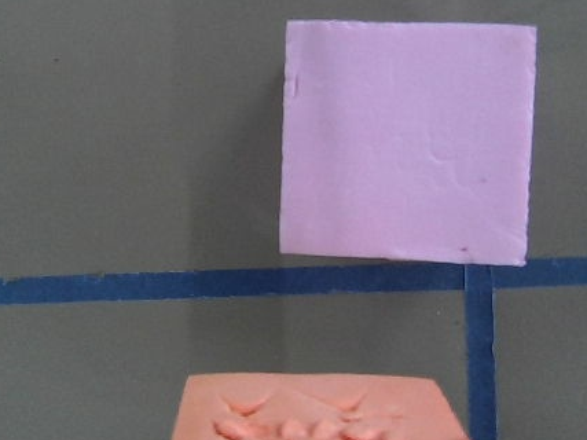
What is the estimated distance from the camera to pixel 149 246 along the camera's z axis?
224 mm

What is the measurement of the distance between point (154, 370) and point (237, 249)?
2.06 inches

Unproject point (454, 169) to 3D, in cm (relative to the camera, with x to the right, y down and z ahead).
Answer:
(4.0, -1.3, 16.1)

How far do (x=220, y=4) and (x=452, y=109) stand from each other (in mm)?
97

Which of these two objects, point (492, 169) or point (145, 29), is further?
point (145, 29)

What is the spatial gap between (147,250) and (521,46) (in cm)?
13.7

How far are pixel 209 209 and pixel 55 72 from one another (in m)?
0.07

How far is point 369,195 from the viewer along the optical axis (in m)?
0.16

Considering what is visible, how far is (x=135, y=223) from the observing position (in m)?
0.22

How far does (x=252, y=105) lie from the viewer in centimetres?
21.8

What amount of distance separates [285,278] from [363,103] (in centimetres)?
8.4

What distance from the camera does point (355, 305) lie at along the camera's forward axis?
0.738 ft

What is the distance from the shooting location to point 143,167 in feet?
0.72

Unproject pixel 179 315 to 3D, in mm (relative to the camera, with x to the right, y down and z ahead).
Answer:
(-40, 34, 226)

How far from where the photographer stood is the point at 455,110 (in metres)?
0.16

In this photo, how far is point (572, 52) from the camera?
0.706 feet

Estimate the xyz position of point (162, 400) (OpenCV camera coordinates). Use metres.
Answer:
(-0.046, 0.064, 0.229)

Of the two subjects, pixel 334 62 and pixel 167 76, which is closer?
pixel 334 62

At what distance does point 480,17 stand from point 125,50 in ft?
0.40

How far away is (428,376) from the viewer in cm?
22.7

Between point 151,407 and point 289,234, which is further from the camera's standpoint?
point 151,407

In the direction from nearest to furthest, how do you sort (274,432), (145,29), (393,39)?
1. (274,432)
2. (393,39)
3. (145,29)

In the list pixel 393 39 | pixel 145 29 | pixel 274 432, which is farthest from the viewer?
pixel 145 29
